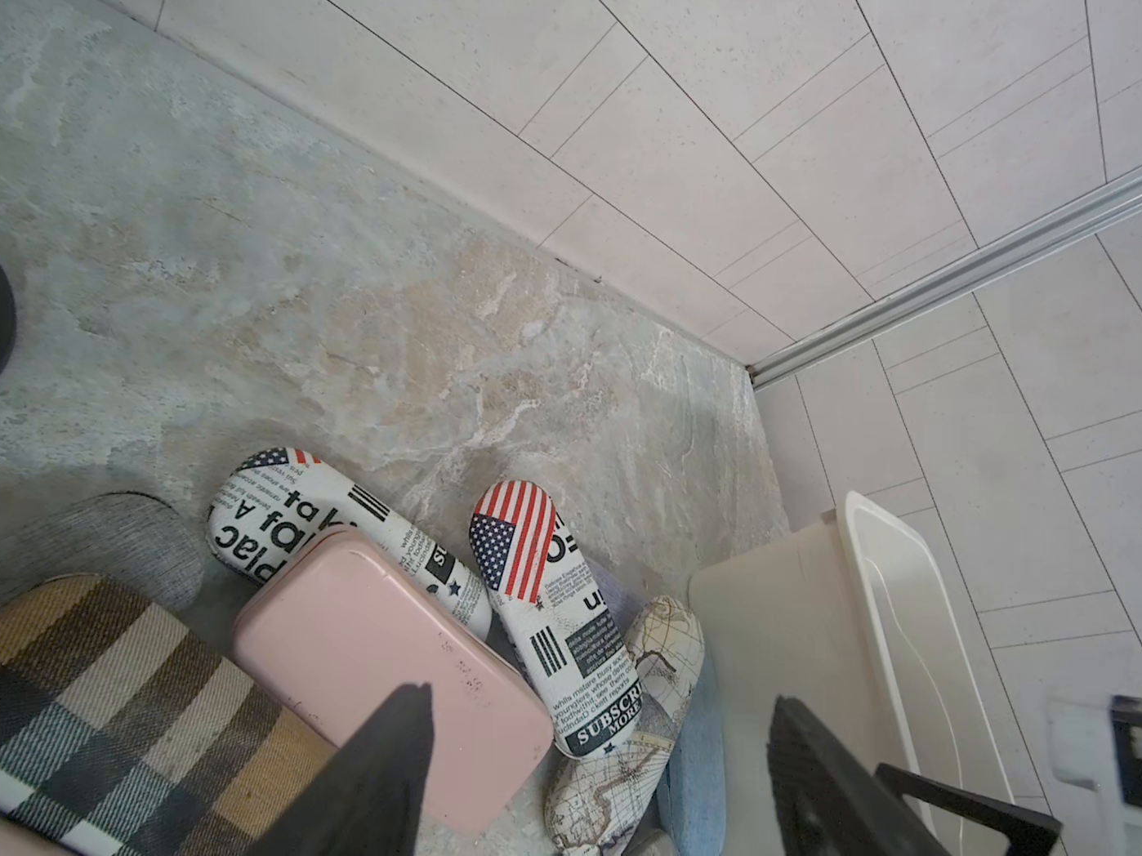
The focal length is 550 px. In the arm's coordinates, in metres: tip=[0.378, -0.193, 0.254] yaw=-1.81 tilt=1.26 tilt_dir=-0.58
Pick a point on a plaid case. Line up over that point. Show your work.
Plaid case: pixel (86, 718)
Spot straight below the gripper: (232, 769)
Offset right in the image ≈ -0.050 m
Offset up in the image ≈ 0.010 m
Image right, in the arm's axes = (cos(yaw), sin(yaw)) = (cos(-1.81), sin(-1.81)) = (-0.237, -0.972)
Image up, in the arm's axes = (-sin(yaw), cos(yaw)) = (0.972, -0.237)
Move = offset right × image right + offset up × image up = -0.050 × (-0.237, -0.972) + 0.010 × (0.972, -0.237) = (0.022, 0.046) m
Goal = tip + move = (0.378, -0.193) + (0.022, 0.046) = (0.400, -0.147) m
Length of the move = √(0.022² + 0.046²) = 0.051 m
Lined up before the move (within 0.02 m)? 0.051 ≥ 0.02, so no
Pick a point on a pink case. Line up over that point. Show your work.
Pink case: pixel (342, 633)
Spot straight below the gripper: (232, 769)
Offset right in the image ≈ 0.027 m
Offset up in the image ≈ 0.050 m
Image right, in the arm's axes = (cos(yaw), sin(yaw)) = (cos(-1.81), sin(-1.81)) = (-0.237, -0.972)
Image up, in the arm's axes = (-sin(yaw), cos(yaw)) = (0.972, -0.237)
Move = offset right × image right + offset up × image up = 0.027 × (-0.237, -0.972) + 0.050 × (0.972, -0.237) = (0.042, -0.038) m
Goal = tip + move = (0.378, -0.193) + (0.042, -0.038) = (0.420, -0.231) m
Length of the move = √(0.042² + (-0.038)²) = 0.057 m
Lined up before the move (within 0.02 m)? 0.057 ≥ 0.02, so no
